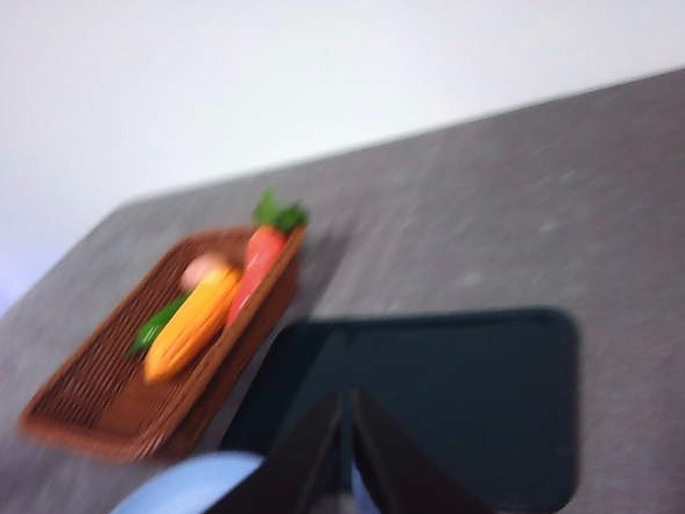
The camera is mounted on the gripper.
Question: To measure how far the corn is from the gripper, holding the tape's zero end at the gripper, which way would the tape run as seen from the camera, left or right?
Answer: Left.

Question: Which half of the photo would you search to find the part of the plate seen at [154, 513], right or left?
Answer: Left.

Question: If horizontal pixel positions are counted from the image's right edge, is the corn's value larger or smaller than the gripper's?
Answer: Larger.

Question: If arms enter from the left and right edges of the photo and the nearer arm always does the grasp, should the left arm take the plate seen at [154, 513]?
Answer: Yes.

